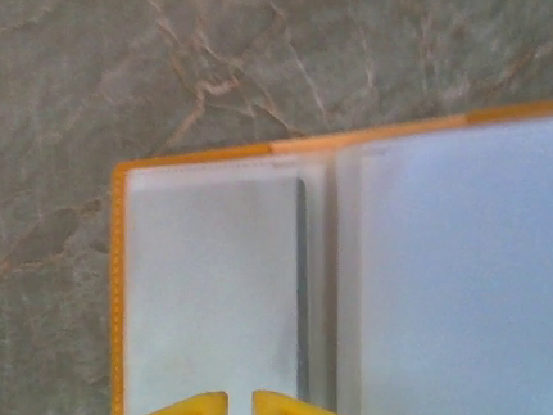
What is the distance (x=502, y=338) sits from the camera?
83 millimetres

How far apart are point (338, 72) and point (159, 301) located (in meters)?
0.072

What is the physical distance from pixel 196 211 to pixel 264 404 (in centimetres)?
5.5

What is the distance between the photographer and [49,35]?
18.5cm

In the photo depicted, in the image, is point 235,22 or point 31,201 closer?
point 235,22

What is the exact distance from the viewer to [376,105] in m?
0.109

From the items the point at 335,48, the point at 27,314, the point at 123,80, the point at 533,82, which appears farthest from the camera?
the point at 27,314

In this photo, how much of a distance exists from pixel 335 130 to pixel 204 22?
5.3cm

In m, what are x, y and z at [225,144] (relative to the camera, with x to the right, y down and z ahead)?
(-0.014, -0.016, 0.132)

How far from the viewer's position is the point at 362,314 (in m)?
0.098

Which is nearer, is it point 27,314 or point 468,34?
point 468,34

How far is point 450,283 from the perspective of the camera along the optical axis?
0.088 meters

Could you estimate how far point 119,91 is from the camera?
0.521 feet

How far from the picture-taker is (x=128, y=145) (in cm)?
15.5

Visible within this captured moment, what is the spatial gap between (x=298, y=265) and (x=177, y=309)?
0.123 feet

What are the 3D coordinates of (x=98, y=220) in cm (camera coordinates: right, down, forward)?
(-5.9, 0.4, 16.2)

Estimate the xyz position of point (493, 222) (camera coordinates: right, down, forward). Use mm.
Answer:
(36, 3, 85)

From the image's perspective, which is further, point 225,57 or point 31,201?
point 31,201

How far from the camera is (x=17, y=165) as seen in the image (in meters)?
0.194

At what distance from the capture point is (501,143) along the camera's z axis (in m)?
0.085

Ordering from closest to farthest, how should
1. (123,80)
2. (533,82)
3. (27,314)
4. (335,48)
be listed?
(533,82) < (335,48) < (123,80) < (27,314)

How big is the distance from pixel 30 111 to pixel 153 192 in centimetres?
9.3
